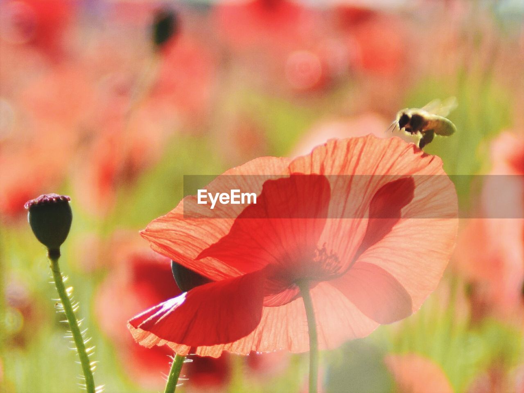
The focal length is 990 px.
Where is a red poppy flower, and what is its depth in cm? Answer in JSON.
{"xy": [306, 242], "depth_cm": 21.4}
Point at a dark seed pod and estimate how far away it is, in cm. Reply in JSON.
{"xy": [50, 219], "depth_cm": 20.6}
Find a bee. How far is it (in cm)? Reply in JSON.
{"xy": [426, 120], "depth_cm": 22.3}
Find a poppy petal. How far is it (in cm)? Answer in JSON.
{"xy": [288, 326], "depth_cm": 23.1}
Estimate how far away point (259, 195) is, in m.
0.199
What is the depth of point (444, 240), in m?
0.207
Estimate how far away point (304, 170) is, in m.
0.198
